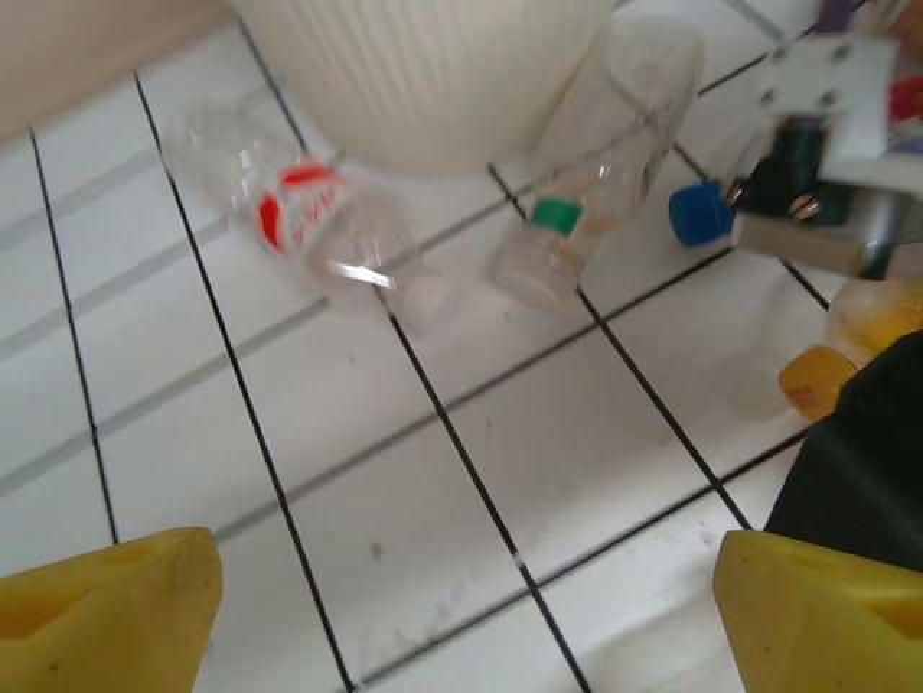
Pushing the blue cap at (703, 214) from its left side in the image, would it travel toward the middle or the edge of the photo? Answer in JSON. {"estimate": "the edge"}
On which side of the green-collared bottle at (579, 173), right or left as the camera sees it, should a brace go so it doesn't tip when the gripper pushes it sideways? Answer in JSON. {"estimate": "right"}
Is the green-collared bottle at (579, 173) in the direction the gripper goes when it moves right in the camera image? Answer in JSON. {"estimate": "yes"}
